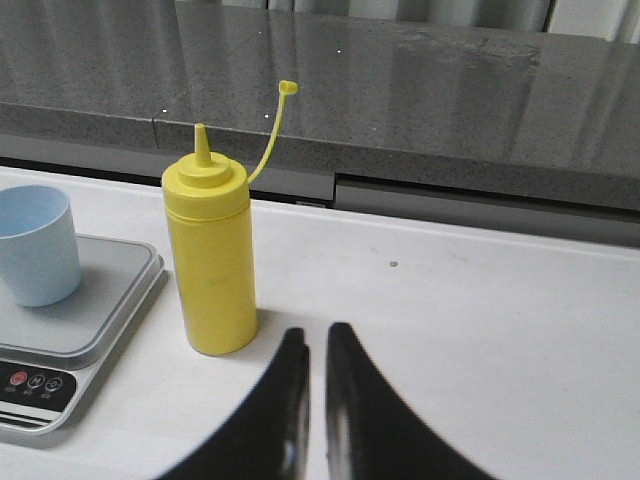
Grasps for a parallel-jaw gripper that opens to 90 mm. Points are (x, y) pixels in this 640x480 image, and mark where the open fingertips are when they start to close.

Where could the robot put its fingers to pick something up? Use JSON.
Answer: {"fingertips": [[160, 172], [246, 167]]}

